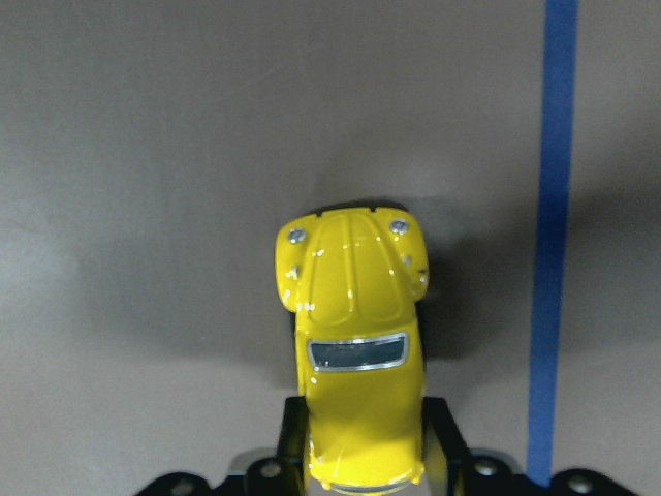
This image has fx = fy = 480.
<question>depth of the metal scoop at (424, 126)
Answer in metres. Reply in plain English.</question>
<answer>I don't see any metal scoop in this image.</answer>
<question>How far back from the lens is the spot at pixel (498, 221)? Answer in metres. Reply in plain English.</question>
<answer>Measured from the camera, the spot at pixel (498, 221) is 0.163 m away.</answer>
<question>What depth does the camera see the spot at pixel (616, 234) at? Answer in metres. Reply in plain English.</question>
<answer>The spot at pixel (616, 234) appears at a camera distance of 0.163 m.</answer>
<question>which is nearer, the spot at pixel (524, 338) or the car at (353, 311)
Reply in plain English.</question>
<answer>Of the spot at pixel (524, 338) and the car at (353, 311), the shallower in depth is the car at (353, 311).</answer>
